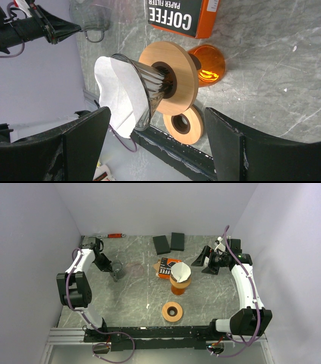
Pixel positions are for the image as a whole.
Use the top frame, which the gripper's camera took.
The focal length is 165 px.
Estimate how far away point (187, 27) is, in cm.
30.4
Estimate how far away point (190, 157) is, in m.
0.47
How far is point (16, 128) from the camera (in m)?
0.48
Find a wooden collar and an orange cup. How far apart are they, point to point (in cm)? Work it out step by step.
Wooden collar: at (178, 75), depth: about 23.6 cm
Orange cup: at (208, 67), depth: about 29.8 cm
Difference in the image plane: about 6.4 cm
Depth difference = 29.8 - 23.6 = 6.2 cm
Distance = sqrt(difference in the image plane^2 + depth difference^2) = sqrt(6.4^2 + 6.2^2) = 8.9 cm
